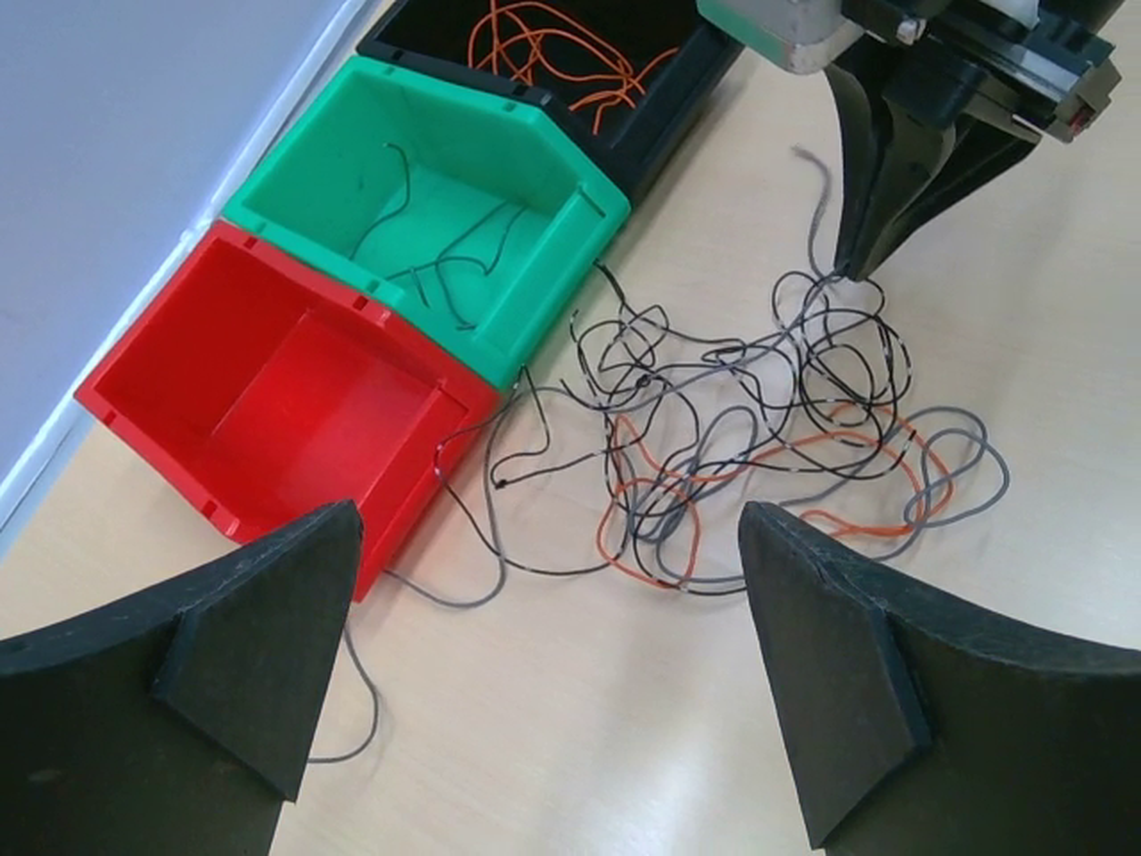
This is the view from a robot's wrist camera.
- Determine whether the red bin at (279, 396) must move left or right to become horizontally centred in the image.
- right
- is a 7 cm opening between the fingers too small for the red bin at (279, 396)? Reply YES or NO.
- YES
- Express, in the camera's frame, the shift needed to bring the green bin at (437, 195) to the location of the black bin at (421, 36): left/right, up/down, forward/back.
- 0.5 cm left, 8.6 cm up, 2.5 cm back
